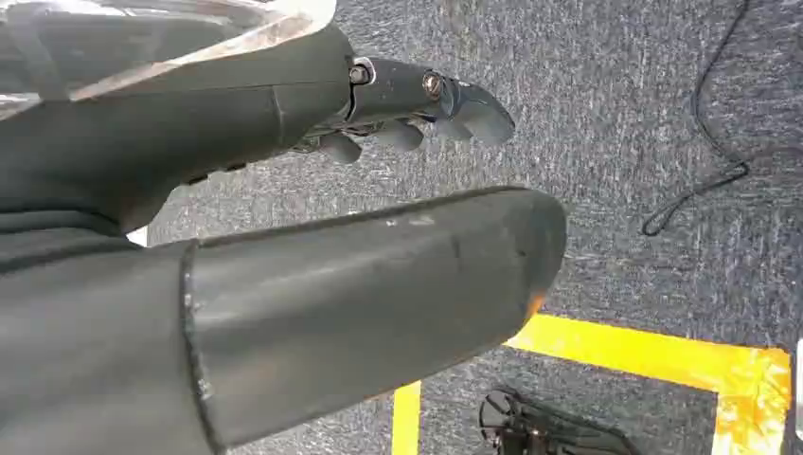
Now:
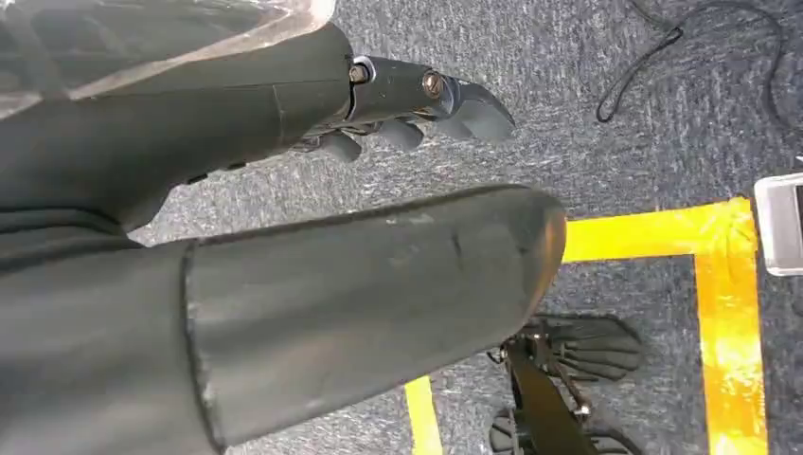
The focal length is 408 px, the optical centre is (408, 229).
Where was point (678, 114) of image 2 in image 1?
[728, 247]
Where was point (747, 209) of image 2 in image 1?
[786, 363]
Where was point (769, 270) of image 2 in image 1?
[797, 434]
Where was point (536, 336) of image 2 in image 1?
[535, 432]
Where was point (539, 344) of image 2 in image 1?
[536, 441]
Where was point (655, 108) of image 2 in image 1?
[706, 235]
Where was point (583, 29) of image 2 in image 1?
[646, 139]
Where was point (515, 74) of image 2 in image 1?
[568, 164]
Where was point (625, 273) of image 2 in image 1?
[641, 391]
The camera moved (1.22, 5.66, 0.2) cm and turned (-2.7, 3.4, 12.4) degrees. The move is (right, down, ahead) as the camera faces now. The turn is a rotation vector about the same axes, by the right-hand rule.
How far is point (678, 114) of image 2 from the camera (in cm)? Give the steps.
Match in image 1: (728, 247)
Lens distortion: small
With the camera's turn undone = (728, 247) rotated by (2.7, -3.4, -12.4) degrees = (686, 164)
Disparity in y = 164 - 114 = 50 px
Pixels from centre = 164 - 229 = -65 px
Depth = (focal length × move down - pixels from centre × move ahead) / disparity = (408 × 5.66 - (-65) × 0.2) / 50 = (2309.28 - (-13)) / 50 = 2322.28 / 50 = 46.4 cm
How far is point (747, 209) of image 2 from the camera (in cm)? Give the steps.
Match in image 1: (786, 363)
Lens distortion: small
With the camera's turn undone = (786, 363) rotated by (2.7, -3.4, -12.4) degrees = (757, 260)
Disparity in y = 260 - 209 = 51 px
Pixels from centre = 260 - 229 = 31 px
Depth = (focal length × move down - pixels from centre × move ahead) / disparity = (408 × 5.66 - 31 × 0.2) / 51 = (2309.28 - 6.2) / 51 = 2303.08 / 51 = 45.2 cm
